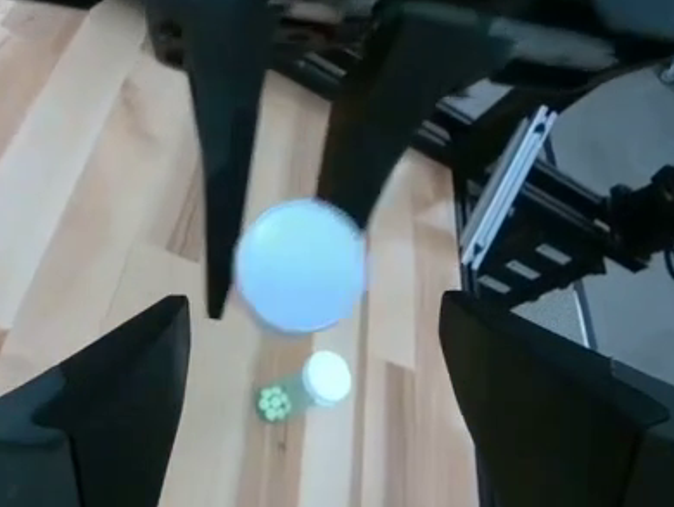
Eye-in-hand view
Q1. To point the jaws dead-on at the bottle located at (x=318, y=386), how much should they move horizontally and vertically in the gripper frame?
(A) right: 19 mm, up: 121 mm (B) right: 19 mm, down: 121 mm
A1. B

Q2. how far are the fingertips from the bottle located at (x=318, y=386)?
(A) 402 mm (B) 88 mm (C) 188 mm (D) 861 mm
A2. C

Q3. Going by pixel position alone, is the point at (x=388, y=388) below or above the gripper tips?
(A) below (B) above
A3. A

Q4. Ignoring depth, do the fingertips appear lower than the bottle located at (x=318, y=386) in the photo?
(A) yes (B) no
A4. B

